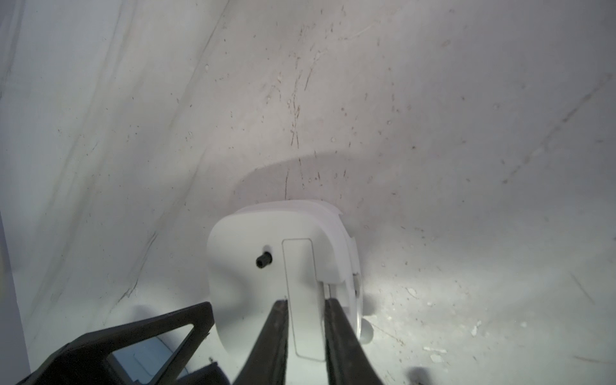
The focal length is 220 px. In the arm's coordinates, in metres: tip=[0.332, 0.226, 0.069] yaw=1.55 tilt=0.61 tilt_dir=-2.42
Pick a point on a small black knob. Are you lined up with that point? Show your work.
Small black knob: at (264, 260)
Going straight down, the gripper lands at: (316, 296)
Error right in the image ~ -0.027 m
Error up in the image ~ 0.015 m
Image right, in the arm's axes = (cos(yaw), sin(yaw)) = (cos(1.55), sin(1.55)) = (0.021, 1.000)
Image up, in the arm's axes = (-sin(yaw), cos(yaw)) = (-1.000, 0.021)
Move = error right * image right + error up * image up = -0.027 * (0.021, 1.000) + 0.015 * (-1.000, 0.021) = (-0.016, -0.027) m
Goal = tip + move = (0.332, 0.226) + (-0.016, -0.027) = (0.316, 0.199) m
Distance to move = sqrt((-0.016)**2 + (-0.027)**2) = 0.031 m
Lined up (within 0.02 m)? 0.031 >= 0.02, so no
